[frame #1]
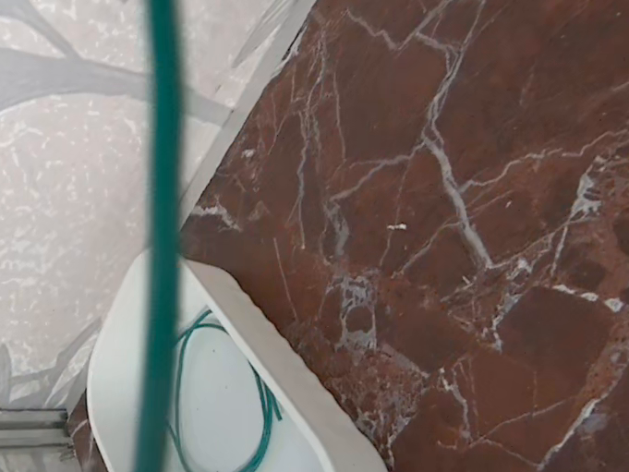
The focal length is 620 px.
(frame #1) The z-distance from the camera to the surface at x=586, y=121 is 36 centimeters.
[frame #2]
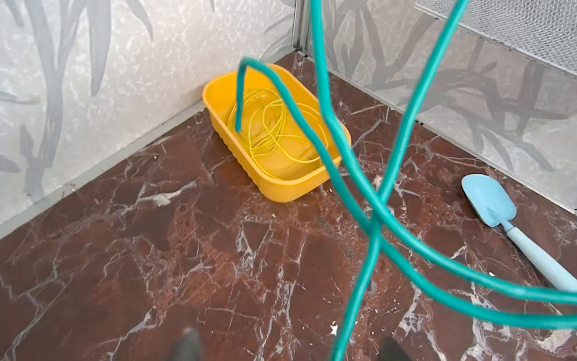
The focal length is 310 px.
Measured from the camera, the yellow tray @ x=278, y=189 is 44 centimeters away.
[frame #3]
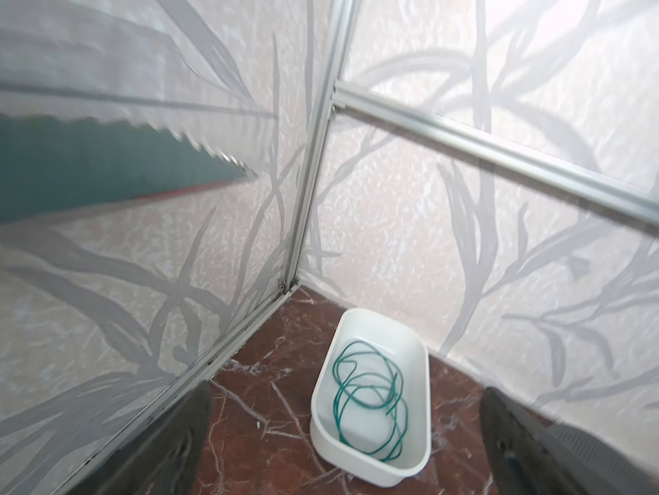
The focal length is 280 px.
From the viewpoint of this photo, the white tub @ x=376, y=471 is 33 centimeters away.
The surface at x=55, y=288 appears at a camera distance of 25 centimeters.
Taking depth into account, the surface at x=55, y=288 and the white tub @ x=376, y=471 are 37 centimeters apart.
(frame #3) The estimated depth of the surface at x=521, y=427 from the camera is 7 centimeters.
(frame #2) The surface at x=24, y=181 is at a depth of 44 centimeters.
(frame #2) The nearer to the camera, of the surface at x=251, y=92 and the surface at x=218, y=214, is the surface at x=218, y=214.
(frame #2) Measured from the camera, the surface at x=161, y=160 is 51 centimeters away.
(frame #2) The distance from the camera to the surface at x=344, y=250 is 45 centimeters.
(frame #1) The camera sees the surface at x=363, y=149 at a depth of 44 centimeters.
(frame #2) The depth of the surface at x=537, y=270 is 45 centimeters.
